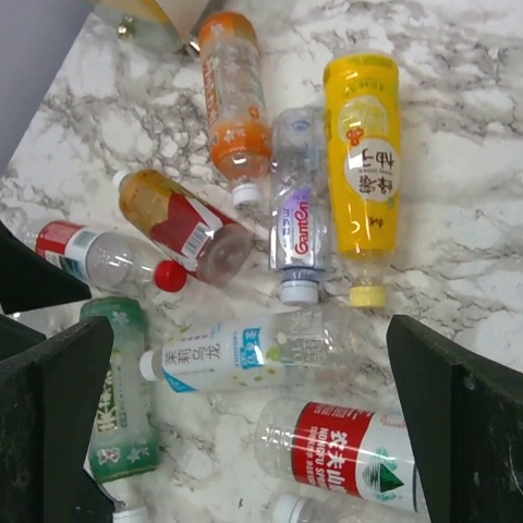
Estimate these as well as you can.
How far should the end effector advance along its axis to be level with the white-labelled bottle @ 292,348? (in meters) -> About 0.105 m along the axis.
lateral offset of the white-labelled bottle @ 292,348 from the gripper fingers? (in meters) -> Maybe 0.027 m right.
